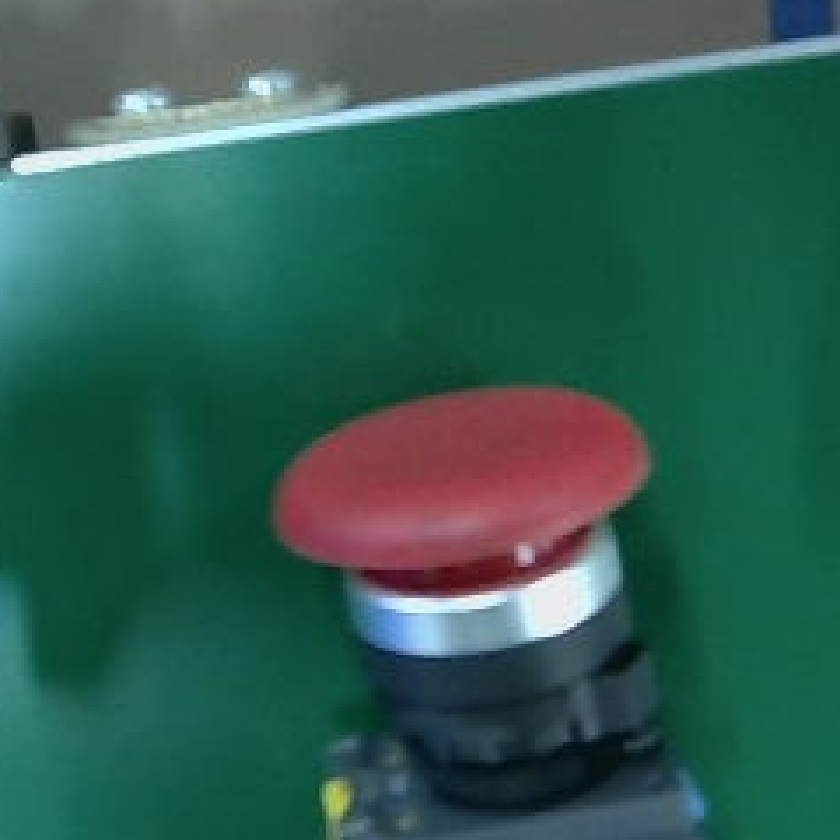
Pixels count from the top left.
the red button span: 4 cm
